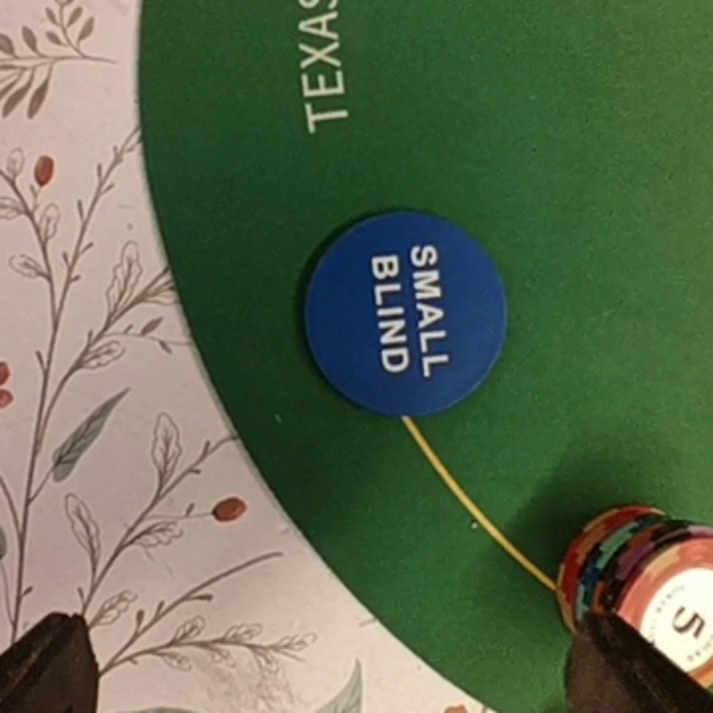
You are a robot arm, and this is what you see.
How far does the hand have to reach forward to get level with the blue disc in millimeters? Number only. 82
In gripper terms, how much left/right and up/down until the tool tip points at the blue disc in millimeters? Number only. Count left and up as positive. (-17, 21)
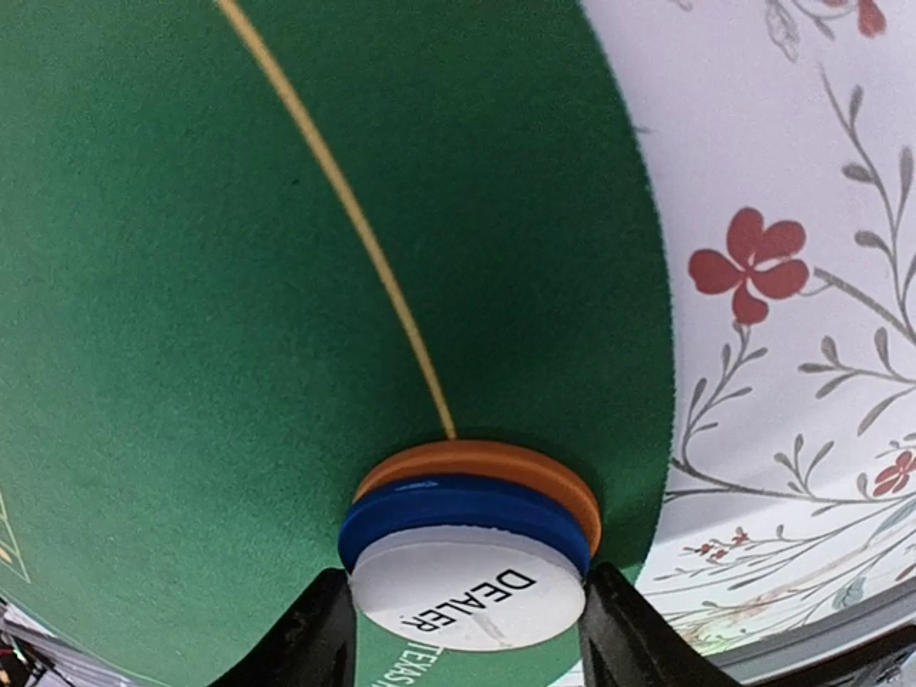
In gripper terms, how much left/right and up/down until the tool tip points at the blue disc near (421, 501) in millimeters? Number only. Use signs: + is left and up. (8, 30)
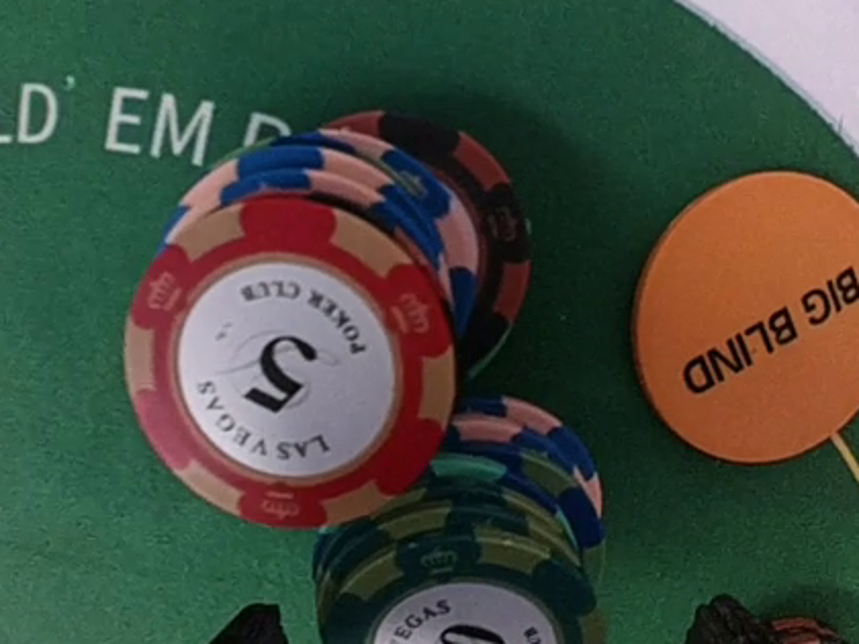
In gripper terms, how much left/right and up/down until the tool tip points at the orange disc in millimeters? Number only. Count left and up as positive. (-45, 36)
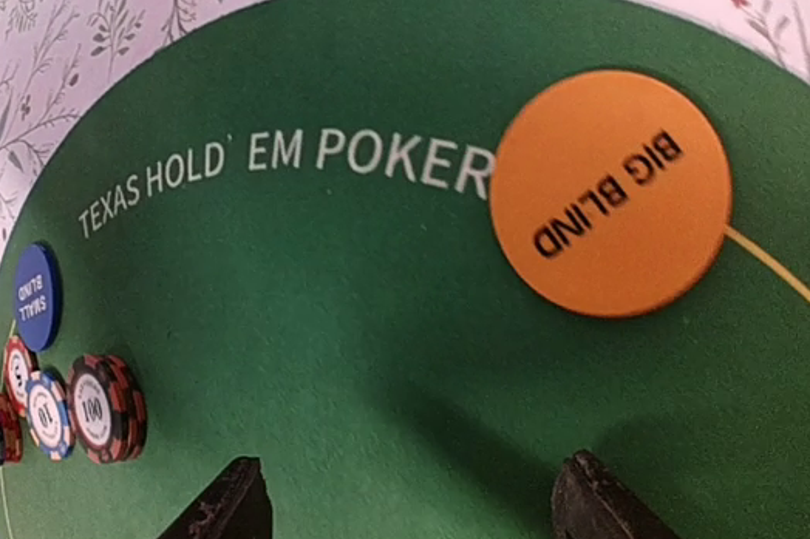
In gripper terms, how much left/right and up/down until the tool tip points at the orange disc near (612, 176) in millimeters? Number only. Positive means left and up. (-39, 52)
